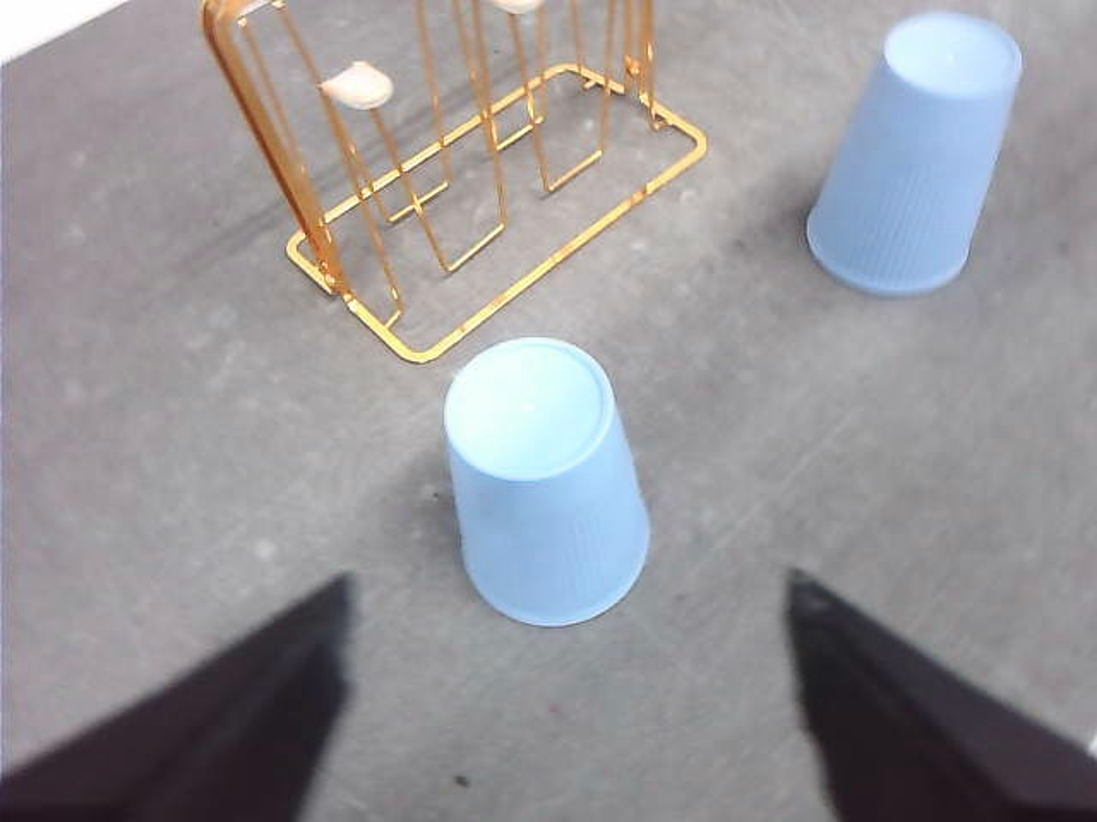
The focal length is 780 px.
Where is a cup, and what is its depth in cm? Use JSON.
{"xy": [545, 488], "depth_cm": 25.2}
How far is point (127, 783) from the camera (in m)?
0.071
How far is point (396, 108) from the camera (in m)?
0.521
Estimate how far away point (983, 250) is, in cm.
42.1
